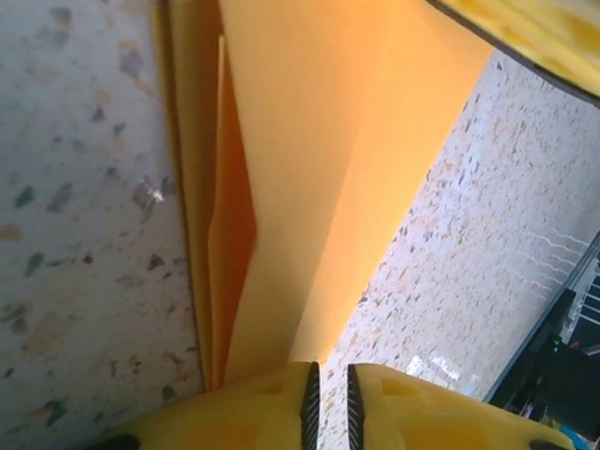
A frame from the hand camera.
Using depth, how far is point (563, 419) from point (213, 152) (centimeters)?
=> ~43.6 cm
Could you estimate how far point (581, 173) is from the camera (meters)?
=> ~0.289 m
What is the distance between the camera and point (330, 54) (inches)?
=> ~2.7 in
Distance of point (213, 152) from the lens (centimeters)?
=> ~6.1 cm
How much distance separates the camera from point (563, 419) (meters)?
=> ~0.392 m
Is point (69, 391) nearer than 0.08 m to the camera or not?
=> Yes
